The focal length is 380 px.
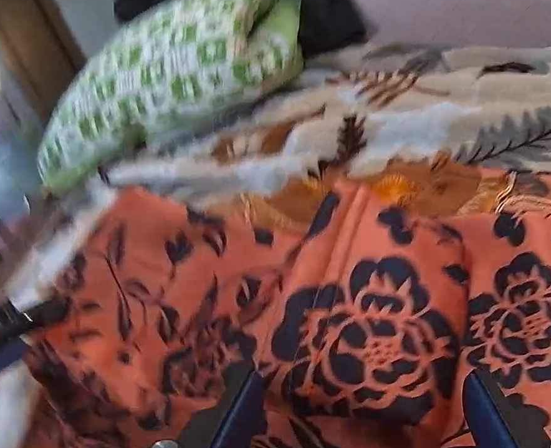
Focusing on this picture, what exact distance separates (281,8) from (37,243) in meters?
0.552

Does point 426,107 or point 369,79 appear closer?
point 426,107

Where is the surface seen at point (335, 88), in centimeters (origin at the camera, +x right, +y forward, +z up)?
(6.8, 44.9, 16.8)

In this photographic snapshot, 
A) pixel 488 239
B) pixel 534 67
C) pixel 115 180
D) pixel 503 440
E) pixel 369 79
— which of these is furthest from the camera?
pixel 115 180

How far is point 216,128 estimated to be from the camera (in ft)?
1.697

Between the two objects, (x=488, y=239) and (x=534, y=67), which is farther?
(x=534, y=67)

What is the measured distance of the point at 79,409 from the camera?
0.226 metres

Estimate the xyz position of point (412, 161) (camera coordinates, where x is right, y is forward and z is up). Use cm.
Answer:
(10.4, 28.1, 5.0)

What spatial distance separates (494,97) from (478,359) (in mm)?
278

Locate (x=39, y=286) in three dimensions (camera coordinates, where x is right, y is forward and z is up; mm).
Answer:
(-337, 460, -73)

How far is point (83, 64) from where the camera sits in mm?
1067

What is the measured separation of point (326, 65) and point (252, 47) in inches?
4.22

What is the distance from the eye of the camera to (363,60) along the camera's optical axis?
0.460 meters

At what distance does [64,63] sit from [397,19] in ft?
3.488

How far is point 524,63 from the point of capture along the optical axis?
0.339 meters

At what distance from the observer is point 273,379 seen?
135 millimetres

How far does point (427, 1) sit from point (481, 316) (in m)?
0.410

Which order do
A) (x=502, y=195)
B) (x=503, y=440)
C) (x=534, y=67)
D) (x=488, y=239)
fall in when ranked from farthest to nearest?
1. (x=534, y=67)
2. (x=502, y=195)
3. (x=488, y=239)
4. (x=503, y=440)

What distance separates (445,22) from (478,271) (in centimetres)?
36.2

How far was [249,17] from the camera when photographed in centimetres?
46.4

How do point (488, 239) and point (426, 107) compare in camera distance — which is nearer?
point (488, 239)

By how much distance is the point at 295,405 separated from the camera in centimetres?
12.7

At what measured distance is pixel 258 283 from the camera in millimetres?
225
